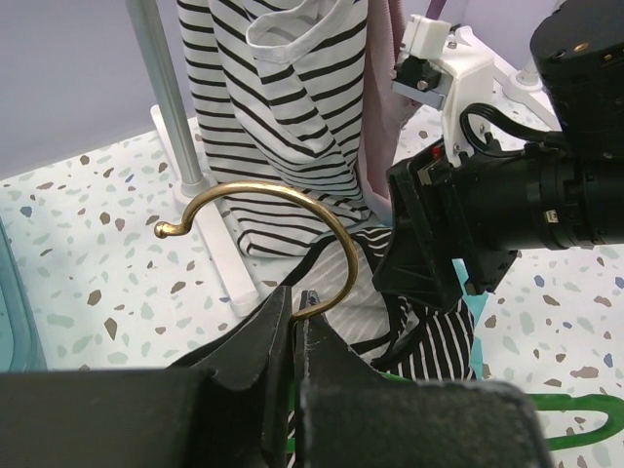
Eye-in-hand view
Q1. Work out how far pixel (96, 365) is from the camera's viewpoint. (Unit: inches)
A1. 15.0 inches.

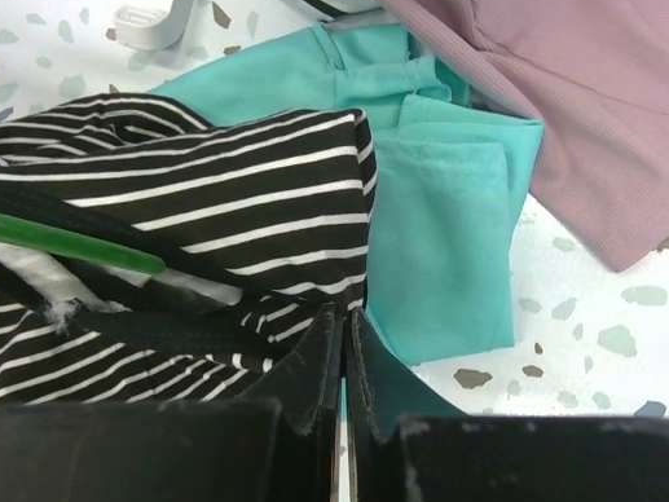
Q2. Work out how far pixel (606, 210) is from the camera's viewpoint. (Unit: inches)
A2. 9.6 inches.

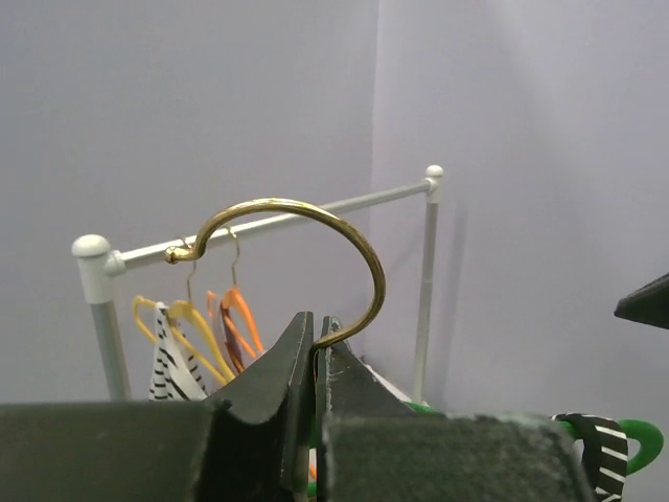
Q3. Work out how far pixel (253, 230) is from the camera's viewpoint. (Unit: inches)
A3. 18.6 inches.

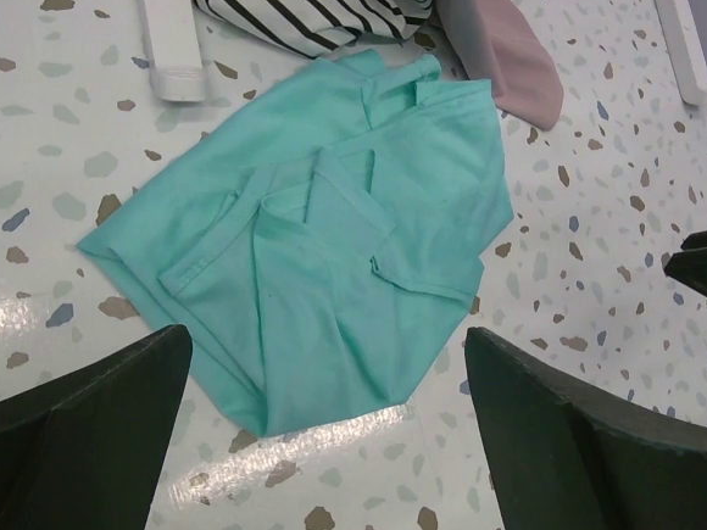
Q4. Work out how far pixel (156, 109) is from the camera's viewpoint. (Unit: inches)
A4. 11.8 inches.

